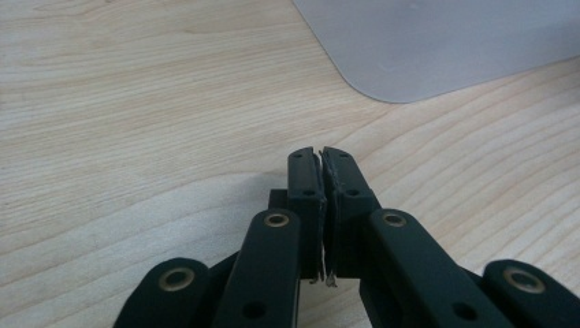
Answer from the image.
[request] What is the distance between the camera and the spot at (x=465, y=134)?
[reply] 14.1 cm
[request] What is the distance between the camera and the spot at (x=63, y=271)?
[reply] 10.0 cm
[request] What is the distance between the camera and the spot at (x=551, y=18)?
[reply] 19.2 cm
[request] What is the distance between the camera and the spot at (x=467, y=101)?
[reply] 15.1 cm
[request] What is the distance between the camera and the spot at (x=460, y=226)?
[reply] 11.6 cm
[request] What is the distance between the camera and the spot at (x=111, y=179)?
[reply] 12.0 cm
